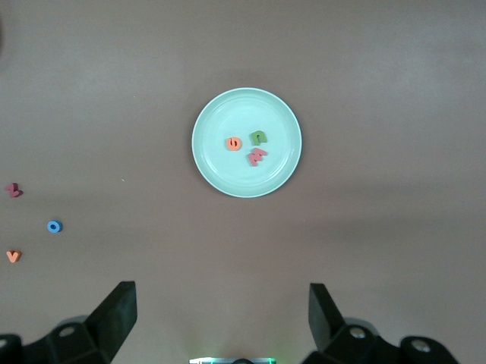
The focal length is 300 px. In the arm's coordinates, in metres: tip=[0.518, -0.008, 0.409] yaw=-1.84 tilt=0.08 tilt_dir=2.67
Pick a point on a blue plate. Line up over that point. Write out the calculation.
Blue plate: pixel (238, 113)
Where the gripper would land: (240, 173)
Error right in the picture ≈ -0.001 m
Error up in the picture ≈ 0.113 m
Picture right, in the arm's axes = (cos(yaw), sin(yaw)) = (cos(-1.84), sin(-1.84)) = (-0.266, -0.964)
Picture up, in the arm's axes = (-sin(yaw), cos(yaw)) = (0.964, -0.266)
Move = error right × picture right + error up × picture up = -0.001 × (-0.266, -0.964) + 0.113 × (0.964, -0.266) = (0.109, -0.029) m
Target = tip + move = (0.518, -0.008) + (0.109, -0.029) = (0.627, -0.037) m
Distance to move = √(0.109² + (-0.029)²) = 0.113 m
Already lined up (within 0.02 m)? 0.113 ≥ 0.02, so no
